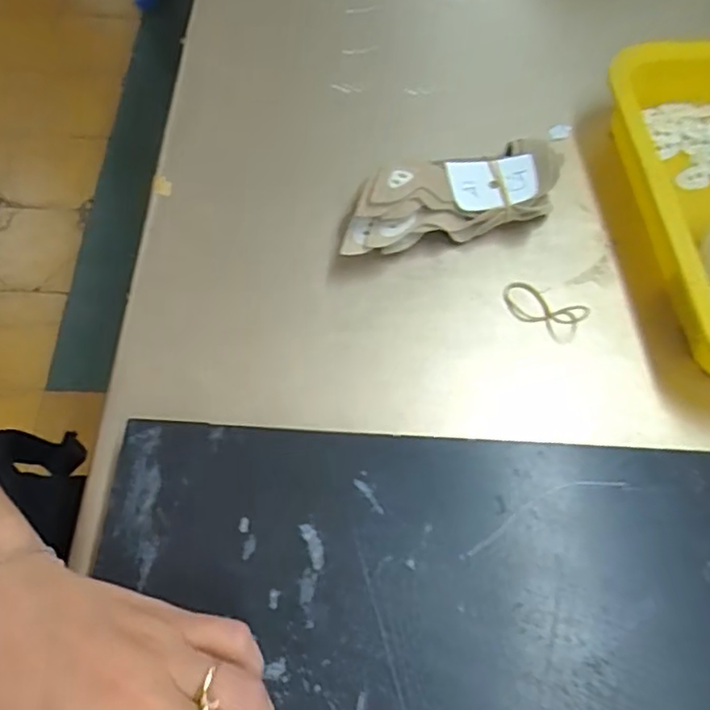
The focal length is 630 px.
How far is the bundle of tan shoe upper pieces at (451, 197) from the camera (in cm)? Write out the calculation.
Opposite edges: (349, 219), (559, 175)
Real size ~ 13.3 cm
Size in pixels = sqrt((559 - 349)**2 + (219 - 175)**2) = 215 px
Depth = focal length * real size / size in pixels = 630 * 13.3 / 215 = 39.0 cm
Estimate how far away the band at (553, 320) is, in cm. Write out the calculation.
Opposite edges: (503, 289), (584, 320)
Real size ~ 5.1 cm
Size in pixels = sqrt((584 - 503)**2 + (320 - 289)**2) = 87 px
Depth = focal length * real size / size in pixels = 630 * 5.1 / 87 = 36.9 cm
